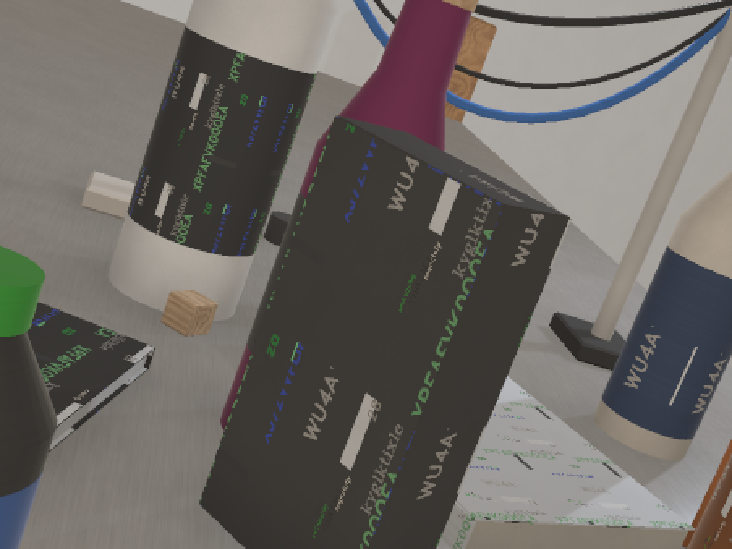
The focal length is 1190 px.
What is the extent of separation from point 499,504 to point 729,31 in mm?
478

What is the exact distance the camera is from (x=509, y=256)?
1.280ft

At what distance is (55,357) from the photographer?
53.4 centimetres

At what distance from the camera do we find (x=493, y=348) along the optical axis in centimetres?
40.6

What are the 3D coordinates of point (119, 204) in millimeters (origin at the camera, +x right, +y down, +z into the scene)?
(-165, -46, 815)

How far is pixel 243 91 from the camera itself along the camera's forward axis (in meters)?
0.643

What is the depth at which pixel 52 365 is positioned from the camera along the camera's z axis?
524mm

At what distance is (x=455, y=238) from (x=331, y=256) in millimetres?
59

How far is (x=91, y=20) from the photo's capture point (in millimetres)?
1720

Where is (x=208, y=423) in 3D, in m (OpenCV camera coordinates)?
(-0.072, 0.068, 0.552)

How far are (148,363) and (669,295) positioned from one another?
321 millimetres

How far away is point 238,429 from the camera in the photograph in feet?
1.511

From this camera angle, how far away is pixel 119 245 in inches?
27.16

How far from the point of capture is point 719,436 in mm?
828

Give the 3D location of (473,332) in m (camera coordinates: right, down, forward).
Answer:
(0.036, 0.019, 0.395)
